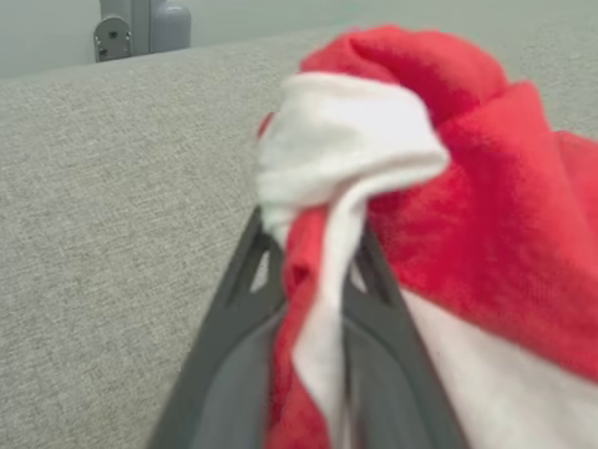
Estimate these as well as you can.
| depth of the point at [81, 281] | 20.2 cm |
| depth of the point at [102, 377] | 18.0 cm |
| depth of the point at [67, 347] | 18.5 cm |
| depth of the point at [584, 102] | 36.6 cm |
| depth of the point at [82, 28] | 58.3 cm |
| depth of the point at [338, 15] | 75.9 cm |
